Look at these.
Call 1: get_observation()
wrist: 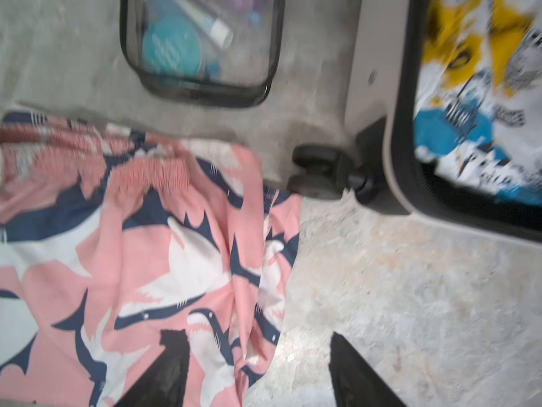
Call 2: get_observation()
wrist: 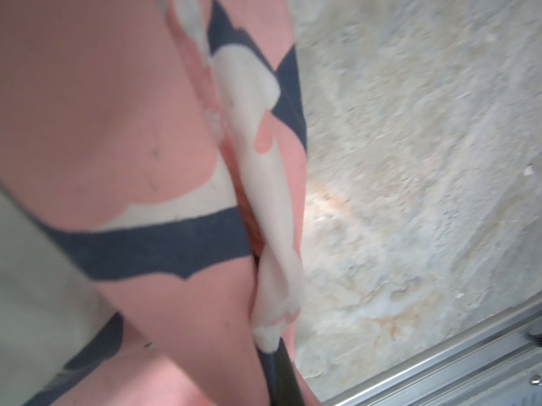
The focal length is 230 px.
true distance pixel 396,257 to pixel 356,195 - 4.9 centimetres
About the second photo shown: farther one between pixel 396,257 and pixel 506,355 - pixel 506,355
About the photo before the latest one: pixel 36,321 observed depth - 19.3 centimetres
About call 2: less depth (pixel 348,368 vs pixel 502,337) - pixel 348,368
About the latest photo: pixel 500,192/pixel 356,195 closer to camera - pixel 356,195
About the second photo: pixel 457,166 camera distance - 12.9 centimetres
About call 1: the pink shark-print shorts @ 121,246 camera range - 17.8 centimetres
